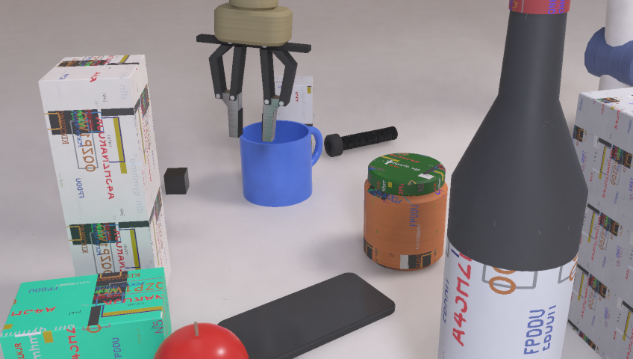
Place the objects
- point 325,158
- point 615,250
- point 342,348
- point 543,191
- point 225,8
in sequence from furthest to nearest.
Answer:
point 325,158, point 225,8, point 342,348, point 615,250, point 543,191

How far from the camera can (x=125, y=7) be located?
2.081 m

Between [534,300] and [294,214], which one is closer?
[534,300]

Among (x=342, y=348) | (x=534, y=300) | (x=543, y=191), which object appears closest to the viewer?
(x=543, y=191)

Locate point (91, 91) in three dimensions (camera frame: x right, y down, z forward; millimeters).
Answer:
(-169, -66, 498)

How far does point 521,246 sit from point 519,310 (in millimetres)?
41

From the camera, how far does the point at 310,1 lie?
6.991 ft

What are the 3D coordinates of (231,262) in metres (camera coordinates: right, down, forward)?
(-0.085, 0.083, 0.663)

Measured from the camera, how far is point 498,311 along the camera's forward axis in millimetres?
375

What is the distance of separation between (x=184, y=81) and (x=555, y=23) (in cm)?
102.3

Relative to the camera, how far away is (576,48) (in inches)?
58.04

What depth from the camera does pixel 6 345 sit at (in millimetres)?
466

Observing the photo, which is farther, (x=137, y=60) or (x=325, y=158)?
(x=325, y=158)

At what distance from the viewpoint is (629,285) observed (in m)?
0.480

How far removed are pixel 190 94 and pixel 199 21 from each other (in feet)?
2.338

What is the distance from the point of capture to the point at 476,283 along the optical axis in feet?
1.235

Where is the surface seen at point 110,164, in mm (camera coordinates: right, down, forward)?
(-163, -12, 523)

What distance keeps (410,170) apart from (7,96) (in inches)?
34.68

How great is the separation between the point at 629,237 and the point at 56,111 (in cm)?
43.2

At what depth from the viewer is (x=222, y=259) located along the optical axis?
67.0 centimetres

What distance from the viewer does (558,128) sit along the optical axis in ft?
1.148

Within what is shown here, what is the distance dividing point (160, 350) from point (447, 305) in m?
0.197

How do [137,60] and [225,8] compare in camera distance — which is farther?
[225,8]
